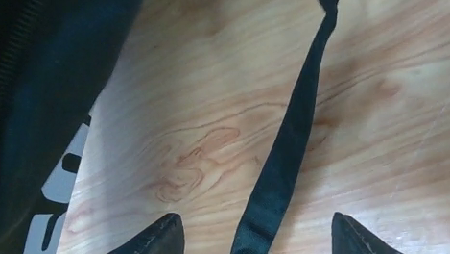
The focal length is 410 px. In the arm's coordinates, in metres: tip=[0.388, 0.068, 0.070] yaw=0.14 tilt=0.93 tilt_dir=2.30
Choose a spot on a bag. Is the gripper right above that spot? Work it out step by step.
Bag: pixel (20, 11)
Where the gripper would land: (318, 196)
Gap right in the image ≈ -0.020 m
Gap up in the image ≈ 0.065 m
Image right, in the arm's axes = (cos(yaw), sin(yaw)) = (cos(0.14), sin(0.14)) = (0.990, 0.140)
Image up, in the arm's axes = (-sin(yaw), cos(yaw)) = (-0.140, 0.990)
Move = gap right × image right + gap up × image up = -0.020 × (0.990, 0.140) + 0.065 × (-0.140, 0.990) = (-0.029, 0.062) m
New position = tip + move = (0.388, 0.068) + (-0.029, 0.062) = (0.359, 0.130) m
Distance to move = √((-0.029)² + 0.062²) = 0.068 m
Lined up (within 0.02 m)? 0.068 ≥ 0.02, so no
